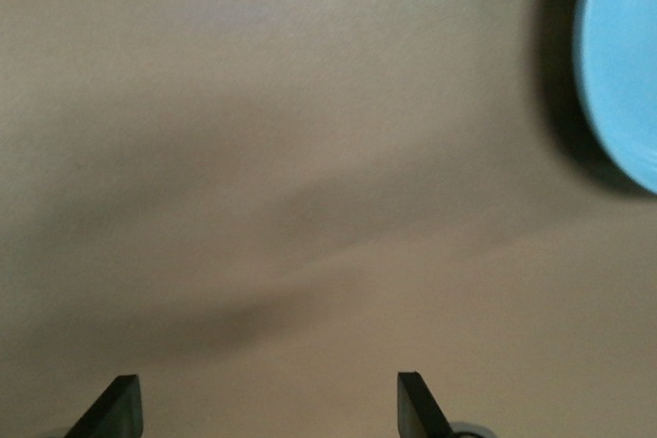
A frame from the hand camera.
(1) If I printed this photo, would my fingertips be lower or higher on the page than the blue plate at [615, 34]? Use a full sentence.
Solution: The fingertips are lower in the photo.
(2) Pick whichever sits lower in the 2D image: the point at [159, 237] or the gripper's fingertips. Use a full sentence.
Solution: The gripper's fingertips are lower in the 2D image.
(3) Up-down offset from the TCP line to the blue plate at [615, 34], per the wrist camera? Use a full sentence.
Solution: In the end effector frame, the vertical misalignment between the approach axis and the blue plate is 144mm up.
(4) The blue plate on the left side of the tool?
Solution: No.
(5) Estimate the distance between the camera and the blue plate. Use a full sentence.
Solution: In camera coordinates, the blue plate has a depth of 210mm.
